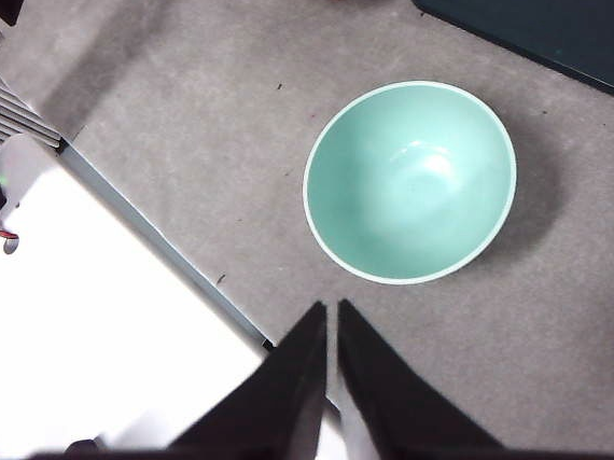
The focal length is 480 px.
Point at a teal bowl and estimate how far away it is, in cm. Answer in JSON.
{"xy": [409, 183], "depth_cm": 31.8}
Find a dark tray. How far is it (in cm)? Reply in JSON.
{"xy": [558, 8], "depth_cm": 32.0}
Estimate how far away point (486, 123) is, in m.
0.252
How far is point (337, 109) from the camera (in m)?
0.365
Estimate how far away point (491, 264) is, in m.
0.295
